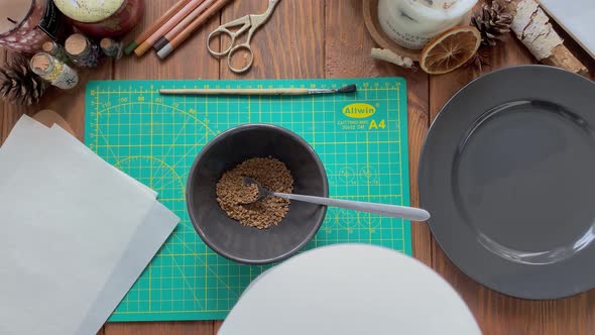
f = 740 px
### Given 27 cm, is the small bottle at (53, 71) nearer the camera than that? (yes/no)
no

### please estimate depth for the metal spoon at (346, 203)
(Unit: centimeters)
60.3 cm

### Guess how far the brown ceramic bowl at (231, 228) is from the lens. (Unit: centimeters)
65.6 cm

